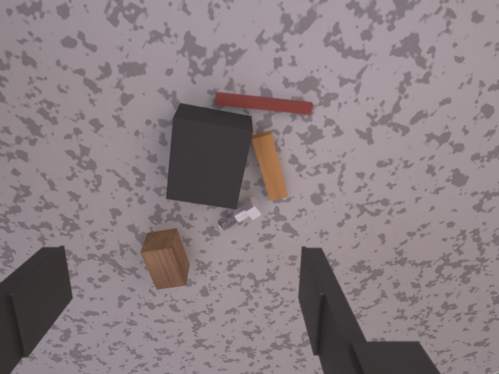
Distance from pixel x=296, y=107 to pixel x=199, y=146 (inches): 3.1 inches
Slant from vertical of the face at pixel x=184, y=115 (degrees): 0°
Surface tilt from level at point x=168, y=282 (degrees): 0°
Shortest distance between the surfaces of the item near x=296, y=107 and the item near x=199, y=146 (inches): 0.2 inches
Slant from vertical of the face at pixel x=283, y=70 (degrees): 90°
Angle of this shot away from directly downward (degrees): 31°
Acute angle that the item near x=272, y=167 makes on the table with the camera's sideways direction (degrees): 74°
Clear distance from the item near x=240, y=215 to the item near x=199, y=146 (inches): 0.3 inches
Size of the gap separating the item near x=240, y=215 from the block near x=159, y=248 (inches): 1.6 inches
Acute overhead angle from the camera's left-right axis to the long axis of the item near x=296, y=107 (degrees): 7°
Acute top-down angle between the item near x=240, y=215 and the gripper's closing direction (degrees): 36°
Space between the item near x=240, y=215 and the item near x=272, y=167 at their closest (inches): 0.4 inches
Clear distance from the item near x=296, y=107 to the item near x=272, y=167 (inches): 0.7 inches
